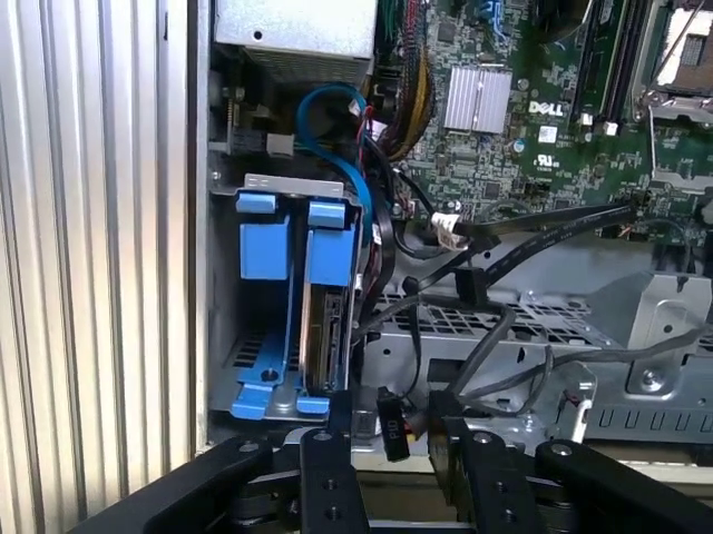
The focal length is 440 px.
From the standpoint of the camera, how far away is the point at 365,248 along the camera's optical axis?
255 mm

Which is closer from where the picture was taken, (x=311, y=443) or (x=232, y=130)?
(x=311, y=443)

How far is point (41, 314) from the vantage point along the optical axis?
0.368 meters

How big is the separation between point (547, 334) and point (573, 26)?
0.193 meters

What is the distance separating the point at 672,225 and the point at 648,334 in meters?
0.120

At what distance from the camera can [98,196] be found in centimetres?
34.4

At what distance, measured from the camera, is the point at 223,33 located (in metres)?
0.170

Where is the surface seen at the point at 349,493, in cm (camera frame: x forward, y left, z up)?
(8.6, 0.2, -4.4)

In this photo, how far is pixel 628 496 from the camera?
8.8cm

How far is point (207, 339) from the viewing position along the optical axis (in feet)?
0.672

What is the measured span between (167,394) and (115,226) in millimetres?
154

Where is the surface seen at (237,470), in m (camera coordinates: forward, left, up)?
(0.098, 0.027, -0.044)

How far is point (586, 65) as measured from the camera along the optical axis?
1.015 ft

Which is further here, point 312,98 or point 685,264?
point 685,264

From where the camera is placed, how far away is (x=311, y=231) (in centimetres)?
19.9

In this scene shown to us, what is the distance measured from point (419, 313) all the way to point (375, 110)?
144 mm

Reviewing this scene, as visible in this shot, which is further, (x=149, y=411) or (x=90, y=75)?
(x=149, y=411)

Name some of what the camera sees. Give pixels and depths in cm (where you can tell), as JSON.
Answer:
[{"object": "disk", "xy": [319, 335], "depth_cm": 22.0}, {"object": "drive cage", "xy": [292, 184], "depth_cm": 19.6}, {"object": "case wall", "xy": [201, 221], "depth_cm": 18.5}, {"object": "blue cable", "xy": [330, 88]}]
